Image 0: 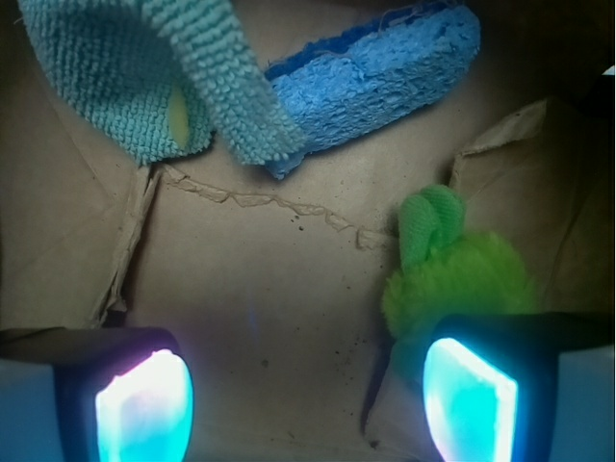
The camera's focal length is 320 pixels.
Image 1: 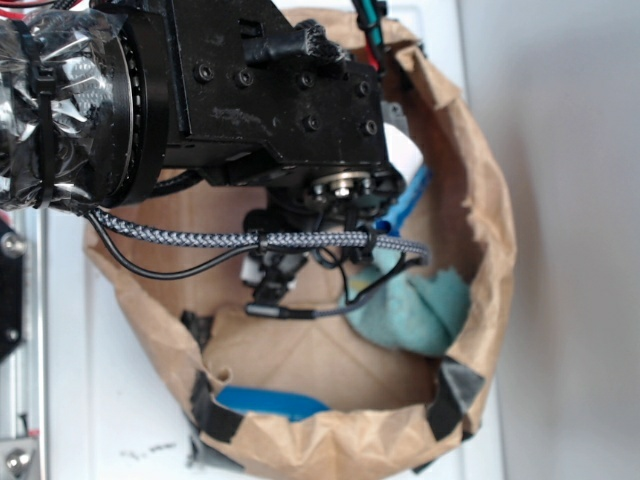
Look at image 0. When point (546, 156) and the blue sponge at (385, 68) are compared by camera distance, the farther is point (546, 156).
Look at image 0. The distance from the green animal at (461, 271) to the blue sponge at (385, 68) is 5.9 centimetres.
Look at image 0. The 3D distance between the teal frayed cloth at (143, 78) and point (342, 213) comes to 7.7 centimetres.
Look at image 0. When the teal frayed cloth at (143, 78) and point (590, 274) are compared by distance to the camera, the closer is the teal frayed cloth at (143, 78).
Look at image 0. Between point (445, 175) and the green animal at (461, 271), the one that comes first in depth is the green animal at (461, 271).
